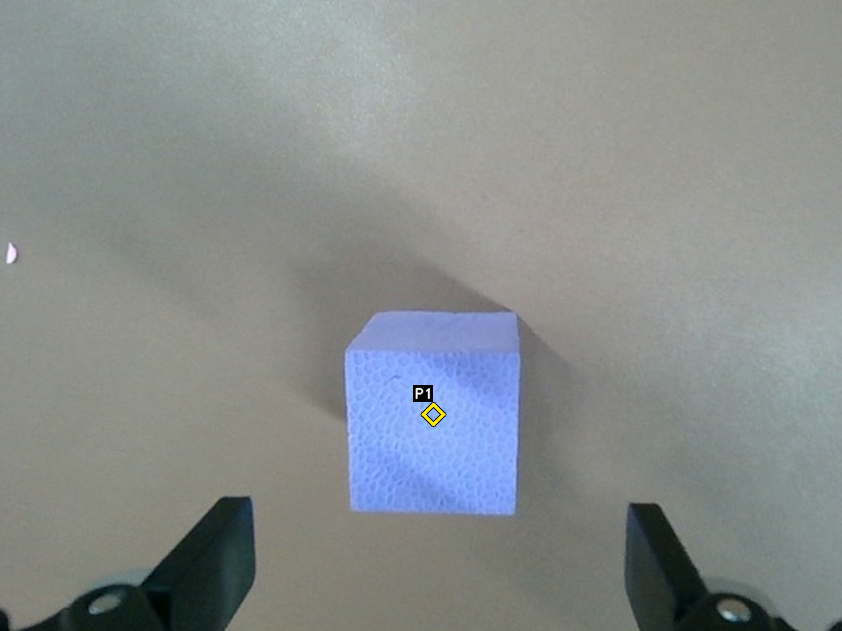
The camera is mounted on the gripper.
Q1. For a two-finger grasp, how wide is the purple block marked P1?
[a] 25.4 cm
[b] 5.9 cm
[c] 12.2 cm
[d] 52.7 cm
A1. b

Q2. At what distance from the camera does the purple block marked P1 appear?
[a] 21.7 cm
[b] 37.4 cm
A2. a

